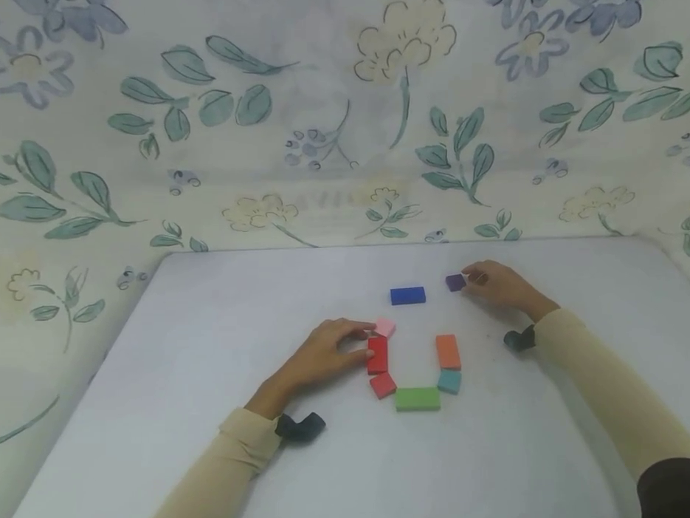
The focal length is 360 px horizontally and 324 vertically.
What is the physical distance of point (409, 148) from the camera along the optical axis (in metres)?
0.55

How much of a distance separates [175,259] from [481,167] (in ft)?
1.98

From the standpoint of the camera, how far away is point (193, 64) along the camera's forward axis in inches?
18.94

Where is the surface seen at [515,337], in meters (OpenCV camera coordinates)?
(0.260, 0.134, 0.517)

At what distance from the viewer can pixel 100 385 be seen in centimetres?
59.5

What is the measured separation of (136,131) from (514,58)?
53.7cm

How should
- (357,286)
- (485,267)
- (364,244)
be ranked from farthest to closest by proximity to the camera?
(364,244)
(357,286)
(485,267)

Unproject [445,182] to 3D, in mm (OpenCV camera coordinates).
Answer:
(175, -149, 606)

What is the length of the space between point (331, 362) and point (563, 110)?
529 millimetres

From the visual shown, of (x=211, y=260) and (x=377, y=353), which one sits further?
(x=211, y=260)

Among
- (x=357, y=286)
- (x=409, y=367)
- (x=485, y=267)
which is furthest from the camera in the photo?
(x=357, y=286)

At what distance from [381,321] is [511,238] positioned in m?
0.34

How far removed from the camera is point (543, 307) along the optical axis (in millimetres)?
496

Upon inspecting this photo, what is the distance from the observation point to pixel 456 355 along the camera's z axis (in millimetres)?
529

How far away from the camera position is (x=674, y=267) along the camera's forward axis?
1.929 feet

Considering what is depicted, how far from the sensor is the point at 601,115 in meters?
0.48

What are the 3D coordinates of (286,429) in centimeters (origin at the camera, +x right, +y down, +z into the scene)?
(-7.3, 24.2, 47.6)

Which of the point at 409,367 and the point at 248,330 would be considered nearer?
the point at 409,367

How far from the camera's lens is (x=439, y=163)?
57.6 cm

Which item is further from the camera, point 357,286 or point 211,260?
point 211,260

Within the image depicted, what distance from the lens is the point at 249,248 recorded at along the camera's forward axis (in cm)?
74.9

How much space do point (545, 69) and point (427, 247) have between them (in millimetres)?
386

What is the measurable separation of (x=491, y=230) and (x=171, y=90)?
0.57 metres
